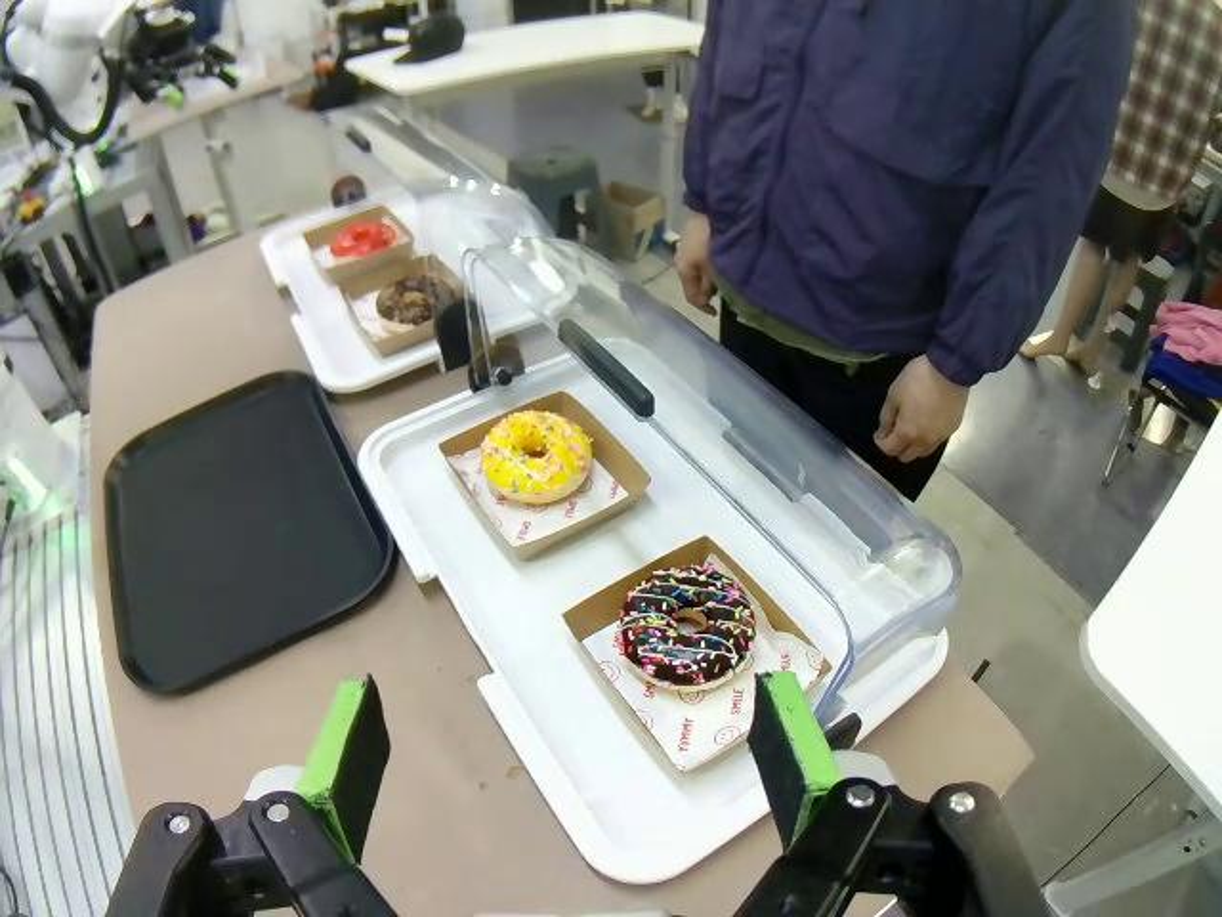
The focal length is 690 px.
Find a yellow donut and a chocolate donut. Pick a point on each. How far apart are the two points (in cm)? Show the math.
Yellow donut: pixel (537, 457), depth ~ 58.1 cm
Chocolate donut: pixel (697, 597), depth ~ 46.7 cm
Offset in the image plane ~ 15.6 cm
Depth offset = 58.1 - 46.7 = 11.4 cm
Straight-line distance = sqrt(offset in the image plane**2 + depth offset**2) = sqrt(15.6**2 + 11.4**2) = 19.3 cm
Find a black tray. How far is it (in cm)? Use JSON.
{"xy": [249, 535], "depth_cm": 56.4}
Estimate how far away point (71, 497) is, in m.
0.77
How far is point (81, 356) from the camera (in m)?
1.82
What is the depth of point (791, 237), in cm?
61.8
